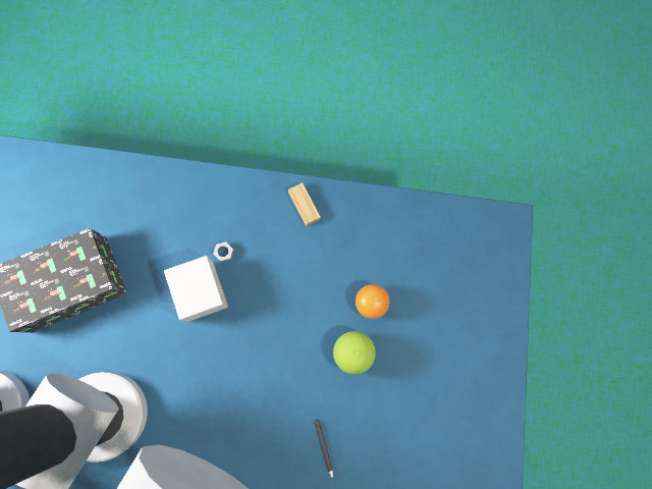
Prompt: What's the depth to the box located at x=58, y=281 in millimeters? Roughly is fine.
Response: 846 mm.

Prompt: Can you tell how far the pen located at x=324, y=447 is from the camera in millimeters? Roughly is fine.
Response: 883 mm.

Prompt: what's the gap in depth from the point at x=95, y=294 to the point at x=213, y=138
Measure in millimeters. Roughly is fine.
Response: 855 mm.

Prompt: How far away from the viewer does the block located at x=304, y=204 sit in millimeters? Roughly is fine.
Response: 955 mm.

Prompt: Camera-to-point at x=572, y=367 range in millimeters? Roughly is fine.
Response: 1617 mm.

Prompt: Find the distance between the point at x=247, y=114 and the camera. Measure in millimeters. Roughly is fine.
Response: 1722 mm.

